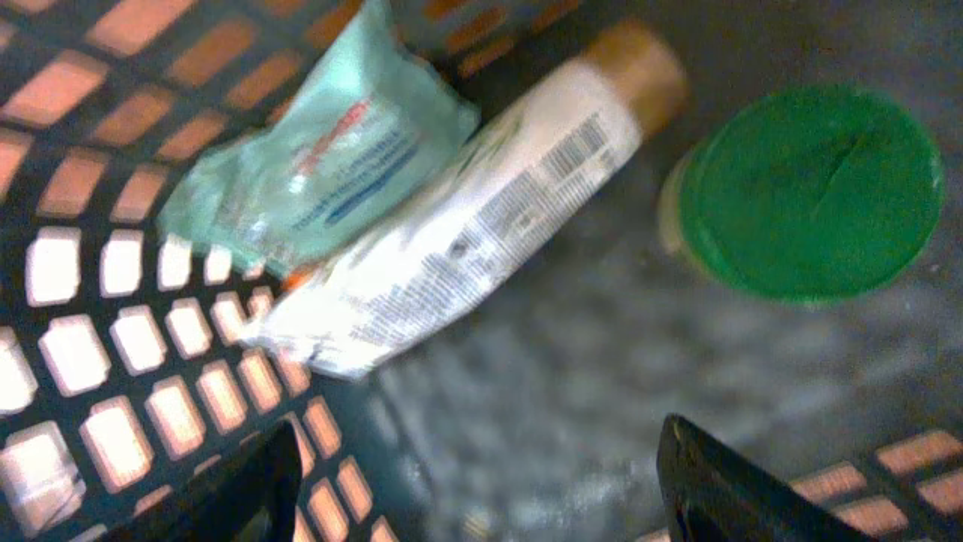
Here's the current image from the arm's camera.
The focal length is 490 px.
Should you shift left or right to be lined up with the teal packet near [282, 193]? left
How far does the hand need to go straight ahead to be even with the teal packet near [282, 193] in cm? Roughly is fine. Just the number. 11
